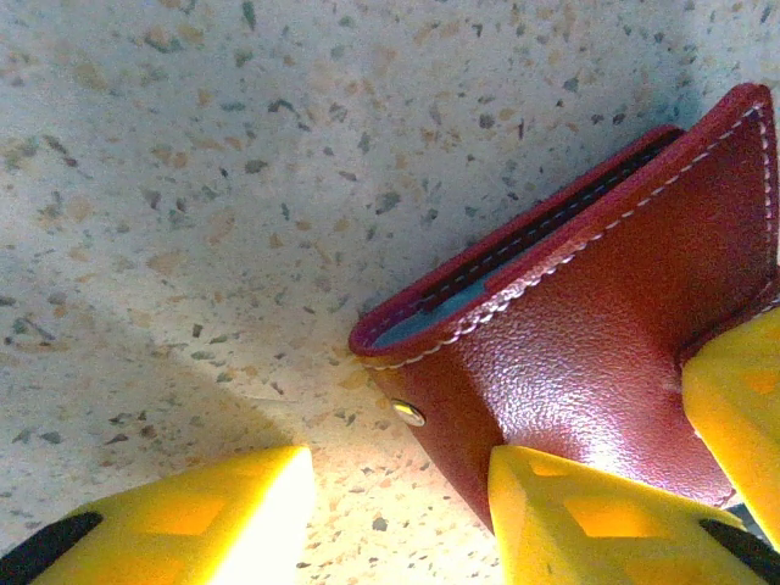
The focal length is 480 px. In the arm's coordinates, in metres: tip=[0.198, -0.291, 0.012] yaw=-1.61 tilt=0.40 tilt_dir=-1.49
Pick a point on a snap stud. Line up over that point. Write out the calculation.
Snap stud: pixel (408, 413)
Where the gripper would land: (387, 449)
Error right in the picture ≈ -0.001 m
Error up in the picture ≈ 0.017 m
Picture right, in the arm's axes = (cos(yaw), sin(yaw)) = (cos(-1.61), sin(-1.61)) = (-0.039, -0.999)
Picture up, in the arm's axes = (-sin(yaw), cos(yaw)) = (0.999, -0.039)
Move = error right · picture right + error up · picture up = -0.001 · (-0.039, -0.999) + 0.017 · (0.999, -0.039) = (0.017, 0.000) m
New position = tip + move = (0.198, -0.291) + (0.017, 0.000) = (0.215, -0.291) m
Length of the move = √(0.017² + 0.000²) = 0.017 m
Lined up already (within 0.02 m)? 0.017 < 0.02, so yes
